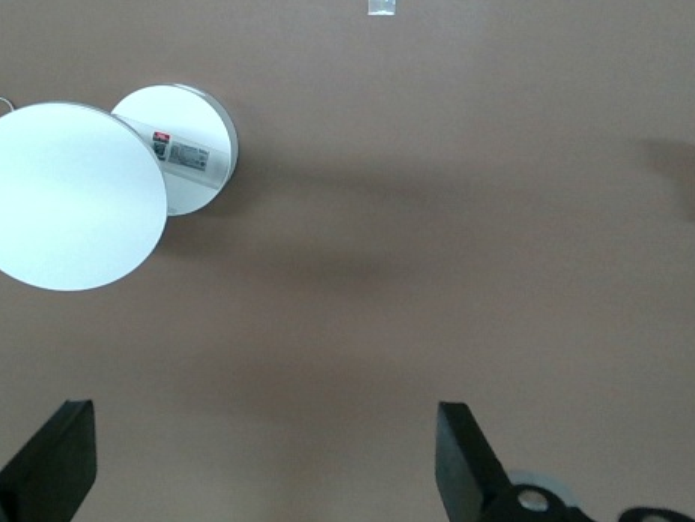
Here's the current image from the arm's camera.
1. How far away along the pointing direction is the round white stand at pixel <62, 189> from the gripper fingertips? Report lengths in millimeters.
178
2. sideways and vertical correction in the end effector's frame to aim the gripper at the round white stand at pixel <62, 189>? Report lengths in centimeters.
13.1 to the left, 5.0 up
